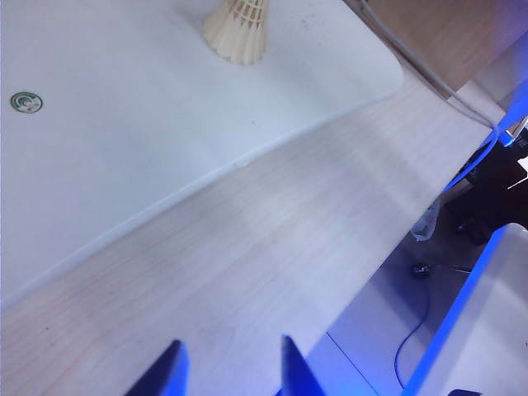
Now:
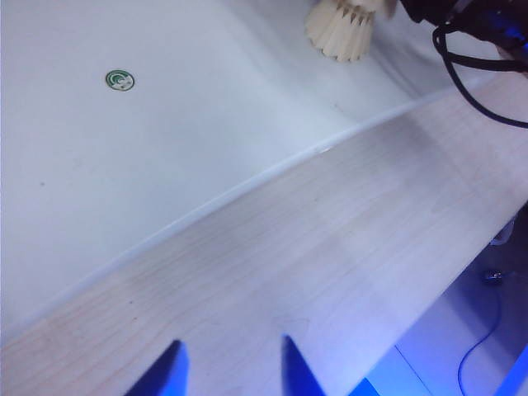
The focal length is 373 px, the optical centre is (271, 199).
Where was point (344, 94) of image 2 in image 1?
[260, 111]
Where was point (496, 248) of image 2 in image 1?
[422, 243]
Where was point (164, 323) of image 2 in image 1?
[84, 347]
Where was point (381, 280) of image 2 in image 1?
[303, 284]
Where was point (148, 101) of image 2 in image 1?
[57, 123]
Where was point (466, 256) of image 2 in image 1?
[380, 256]
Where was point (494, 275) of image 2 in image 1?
[422, 269]
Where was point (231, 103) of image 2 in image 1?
[147, 122]
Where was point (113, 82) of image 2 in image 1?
[19, 105]
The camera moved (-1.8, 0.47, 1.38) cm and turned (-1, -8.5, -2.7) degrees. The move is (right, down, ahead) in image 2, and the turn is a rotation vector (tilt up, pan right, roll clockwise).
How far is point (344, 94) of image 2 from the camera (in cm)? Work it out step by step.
Same point in image 1: (260, 111)
Lens distortion: small
With the camera's turn undone = (260, 111) rotated by (1, 8.5, 2.7) degrees = (320, 104)
Parallax in x = 320 - 344 = -24 px
Pixels from centre = 320 - 271 = 49 px
Depth = (focal length * move right - pixels from centre * move ahead) / parallax = (373 * (-1.8) - 49 * 1.38) / (-24) = (-671.4 - 67.62) / (-24) = -739.02 / (-24) = 30.8 cm
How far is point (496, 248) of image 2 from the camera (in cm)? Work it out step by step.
Same point in image 1: (422, 243)
Lens distortion: small
With the camera's turn undone = (422, 243) rotated by (1, 8.5, 2.7) degrees = (488, 248)
Parallax in x = 488 - 496 = -8 px, too small to triangulate
Depth by eye ~ 140.0 cm
